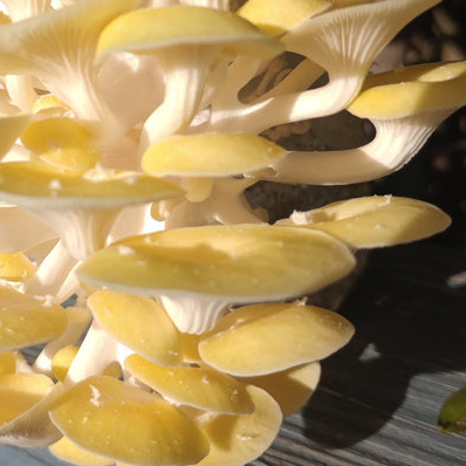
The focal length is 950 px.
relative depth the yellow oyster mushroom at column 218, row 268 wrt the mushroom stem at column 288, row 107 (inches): -1.9
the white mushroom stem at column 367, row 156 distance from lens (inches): 9.9
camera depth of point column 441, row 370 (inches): 12.3
